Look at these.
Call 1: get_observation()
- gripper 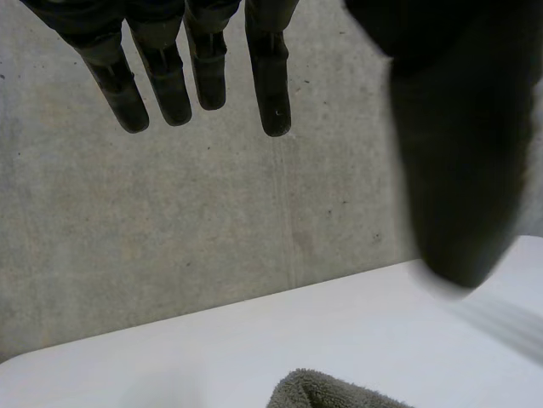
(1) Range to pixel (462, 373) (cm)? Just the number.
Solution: 44.7
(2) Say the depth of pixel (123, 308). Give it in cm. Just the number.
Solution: 63.0
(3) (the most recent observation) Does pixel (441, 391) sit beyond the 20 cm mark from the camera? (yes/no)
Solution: yes
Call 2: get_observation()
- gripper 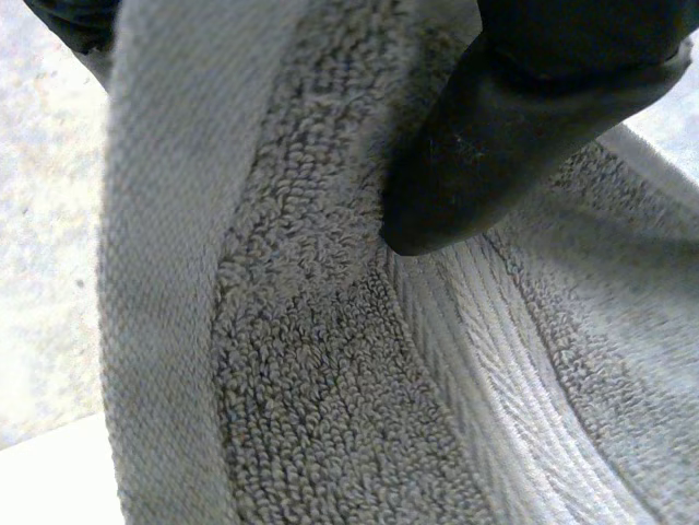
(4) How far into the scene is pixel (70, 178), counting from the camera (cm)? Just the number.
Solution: 43.6
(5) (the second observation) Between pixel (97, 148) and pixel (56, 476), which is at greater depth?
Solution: pixel (97, 148)
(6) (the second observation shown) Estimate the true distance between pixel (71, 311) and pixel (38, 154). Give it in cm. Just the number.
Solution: 16.1
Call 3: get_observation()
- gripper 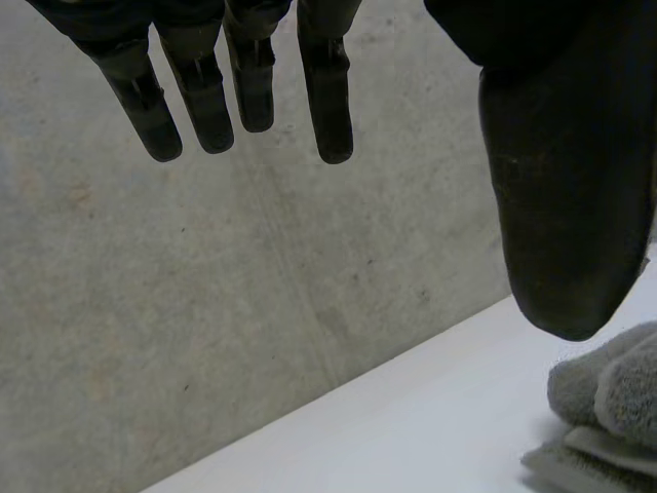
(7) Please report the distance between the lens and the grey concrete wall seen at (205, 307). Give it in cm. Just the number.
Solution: 59.5
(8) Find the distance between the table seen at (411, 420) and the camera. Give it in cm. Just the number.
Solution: 45.3
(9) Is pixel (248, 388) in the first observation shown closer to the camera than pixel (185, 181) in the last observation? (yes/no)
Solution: yes
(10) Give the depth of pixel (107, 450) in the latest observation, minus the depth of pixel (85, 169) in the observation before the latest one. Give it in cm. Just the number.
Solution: 8.4
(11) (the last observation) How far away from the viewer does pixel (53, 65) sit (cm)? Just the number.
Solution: 56.9
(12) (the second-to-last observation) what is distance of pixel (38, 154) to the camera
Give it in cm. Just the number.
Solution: 42.4
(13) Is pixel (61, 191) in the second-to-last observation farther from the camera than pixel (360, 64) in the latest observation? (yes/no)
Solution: no
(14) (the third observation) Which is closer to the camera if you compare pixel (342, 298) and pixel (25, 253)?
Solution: pixel (25, 253)
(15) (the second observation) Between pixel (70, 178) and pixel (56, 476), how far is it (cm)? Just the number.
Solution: 28.4
